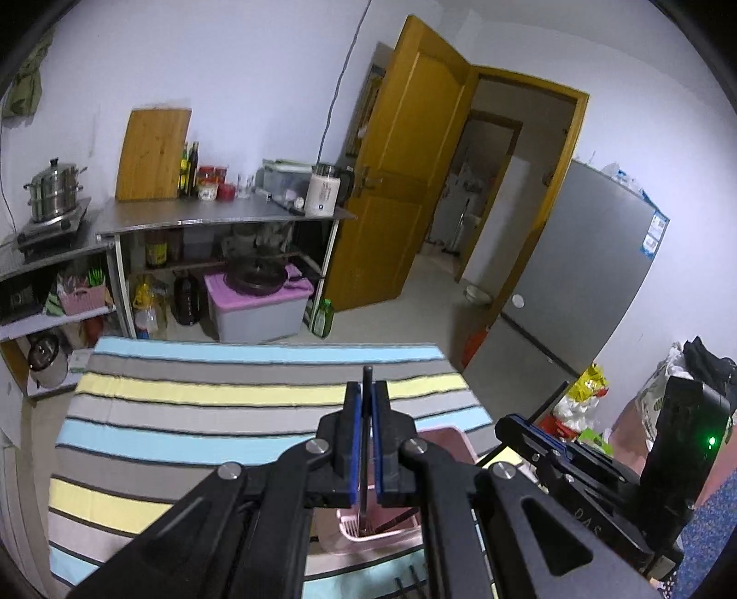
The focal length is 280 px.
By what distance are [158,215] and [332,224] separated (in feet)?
2.71

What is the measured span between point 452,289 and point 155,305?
2.69m

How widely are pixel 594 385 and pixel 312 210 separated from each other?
5.333ft

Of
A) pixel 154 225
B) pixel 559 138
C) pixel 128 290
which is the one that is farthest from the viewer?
pixel 559 138

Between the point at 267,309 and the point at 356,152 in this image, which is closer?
the point at 267,309

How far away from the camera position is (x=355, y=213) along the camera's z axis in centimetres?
151.2

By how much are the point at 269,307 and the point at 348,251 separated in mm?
600

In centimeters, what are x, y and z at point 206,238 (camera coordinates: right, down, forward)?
(-79.4, -39.0, 122.9)

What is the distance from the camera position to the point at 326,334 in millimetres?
1687

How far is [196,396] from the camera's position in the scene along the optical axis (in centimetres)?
36.8

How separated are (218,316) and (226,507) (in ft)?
4.33

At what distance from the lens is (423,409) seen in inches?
19.03

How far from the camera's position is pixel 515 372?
1.17m

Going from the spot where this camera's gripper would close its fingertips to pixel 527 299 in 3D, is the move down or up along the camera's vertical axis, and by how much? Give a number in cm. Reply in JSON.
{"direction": "up", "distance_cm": 10.7}

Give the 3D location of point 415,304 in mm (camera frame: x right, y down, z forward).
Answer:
(433, -105, 2402)

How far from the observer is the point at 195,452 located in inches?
11.46

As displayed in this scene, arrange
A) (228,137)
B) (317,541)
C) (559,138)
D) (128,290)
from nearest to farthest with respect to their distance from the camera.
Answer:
(317,541), (128,290), (228,137), (559,138)

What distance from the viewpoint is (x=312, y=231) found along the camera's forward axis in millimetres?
1608

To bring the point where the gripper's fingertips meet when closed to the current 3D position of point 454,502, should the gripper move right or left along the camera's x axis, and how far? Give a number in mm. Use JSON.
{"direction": "right", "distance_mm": 23}

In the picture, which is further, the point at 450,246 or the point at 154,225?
the point at 450,246

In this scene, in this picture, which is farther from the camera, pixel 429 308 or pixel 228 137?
pixel 429 308

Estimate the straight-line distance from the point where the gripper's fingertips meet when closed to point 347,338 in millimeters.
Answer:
1627

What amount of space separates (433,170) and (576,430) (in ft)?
5.94

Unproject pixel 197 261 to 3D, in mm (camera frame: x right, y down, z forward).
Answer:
(-839, -275, 1233)

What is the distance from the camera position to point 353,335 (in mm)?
1802

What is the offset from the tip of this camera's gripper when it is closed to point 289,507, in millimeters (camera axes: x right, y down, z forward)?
(-18, 11, -75)

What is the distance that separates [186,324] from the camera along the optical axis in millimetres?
1372
